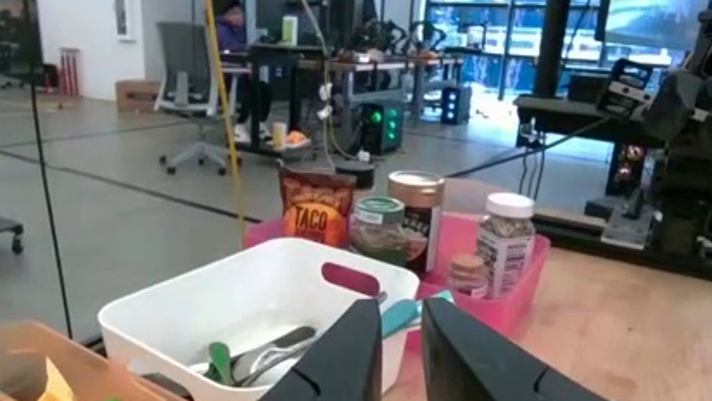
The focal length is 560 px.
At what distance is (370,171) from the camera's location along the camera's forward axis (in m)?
0.61

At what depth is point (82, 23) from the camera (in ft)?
19.88

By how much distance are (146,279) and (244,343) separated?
2171 mm

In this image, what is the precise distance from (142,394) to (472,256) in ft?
1.09

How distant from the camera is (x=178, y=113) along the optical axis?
4183 millimetres

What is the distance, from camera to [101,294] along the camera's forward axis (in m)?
2.28

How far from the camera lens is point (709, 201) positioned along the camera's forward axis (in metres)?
0.66

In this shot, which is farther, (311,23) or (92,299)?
(311,23)

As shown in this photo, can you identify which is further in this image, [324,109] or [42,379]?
[324,109]

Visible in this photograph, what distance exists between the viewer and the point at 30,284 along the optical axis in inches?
91.84

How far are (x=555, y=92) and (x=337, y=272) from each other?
889mm

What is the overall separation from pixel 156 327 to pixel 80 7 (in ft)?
21.88

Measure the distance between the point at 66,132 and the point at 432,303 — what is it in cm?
574.2

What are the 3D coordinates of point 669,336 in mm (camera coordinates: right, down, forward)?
(290, 126, 518)

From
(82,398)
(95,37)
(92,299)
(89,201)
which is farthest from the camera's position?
(95,37)

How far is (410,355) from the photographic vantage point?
46.1cm

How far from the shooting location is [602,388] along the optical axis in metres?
0.43

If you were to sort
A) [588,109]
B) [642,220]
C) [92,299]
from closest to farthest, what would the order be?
[642,220] → [588,109] → [92,299]

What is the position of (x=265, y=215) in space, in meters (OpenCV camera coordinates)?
(-0.550, 0.091, 3.375)

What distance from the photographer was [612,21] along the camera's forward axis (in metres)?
0.98

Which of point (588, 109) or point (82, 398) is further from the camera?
point (588, 109)

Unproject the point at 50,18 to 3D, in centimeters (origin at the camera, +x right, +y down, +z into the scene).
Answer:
(-338.3, -201.7, 614.6)

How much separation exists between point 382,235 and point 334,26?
4.58 m
